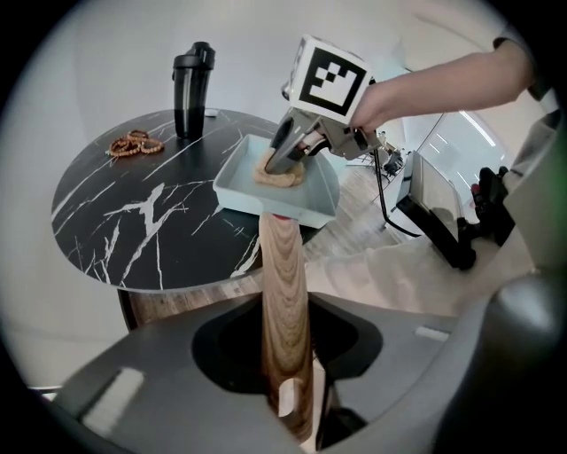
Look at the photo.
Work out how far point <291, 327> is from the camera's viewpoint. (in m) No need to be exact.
0.08 meters
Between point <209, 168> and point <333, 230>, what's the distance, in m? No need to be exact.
1.17 meters
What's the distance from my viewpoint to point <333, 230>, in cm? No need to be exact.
120 centimeters
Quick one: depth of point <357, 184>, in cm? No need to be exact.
206 centimeters
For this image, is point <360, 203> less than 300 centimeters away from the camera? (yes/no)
yes
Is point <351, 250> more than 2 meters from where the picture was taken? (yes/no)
no
